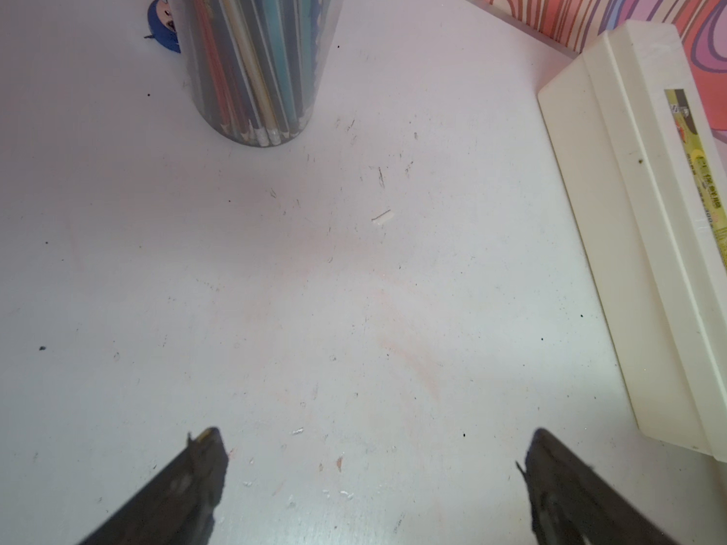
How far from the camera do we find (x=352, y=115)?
260 millimetres

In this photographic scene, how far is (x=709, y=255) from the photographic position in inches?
9.49

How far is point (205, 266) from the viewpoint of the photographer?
20.9 cm

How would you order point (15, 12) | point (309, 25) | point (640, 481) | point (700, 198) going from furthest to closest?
point (640, 481)
point (700, 198)
point (15, 12)
point (309, 25)

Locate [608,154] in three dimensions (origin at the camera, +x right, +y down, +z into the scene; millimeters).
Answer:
(215, -98, 279)

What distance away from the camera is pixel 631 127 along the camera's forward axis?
10.18 inches

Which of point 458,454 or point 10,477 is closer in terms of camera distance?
point 10,477

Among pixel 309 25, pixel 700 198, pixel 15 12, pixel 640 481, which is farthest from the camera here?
pixel 640 481

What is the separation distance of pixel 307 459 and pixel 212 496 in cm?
13.2

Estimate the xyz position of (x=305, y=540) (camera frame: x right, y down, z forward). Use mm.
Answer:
(-35, 153, 206)

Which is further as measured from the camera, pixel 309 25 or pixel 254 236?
pixel 254 236

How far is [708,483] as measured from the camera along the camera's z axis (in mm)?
328

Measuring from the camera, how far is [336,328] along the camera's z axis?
0.23m

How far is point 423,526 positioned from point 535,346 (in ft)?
0.53

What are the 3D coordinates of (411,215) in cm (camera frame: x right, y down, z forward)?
(3.9, -4.4, 26.3)

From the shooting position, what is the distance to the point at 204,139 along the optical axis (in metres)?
0.22

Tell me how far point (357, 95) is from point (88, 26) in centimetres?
18.0

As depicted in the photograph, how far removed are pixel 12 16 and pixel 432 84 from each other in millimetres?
290

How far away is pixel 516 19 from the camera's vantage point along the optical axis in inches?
14.39

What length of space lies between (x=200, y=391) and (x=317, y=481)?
0.09 meters

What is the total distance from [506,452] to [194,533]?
9.64 inches

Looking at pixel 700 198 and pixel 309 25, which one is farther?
pixel 700 198

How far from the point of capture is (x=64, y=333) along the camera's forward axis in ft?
0.60
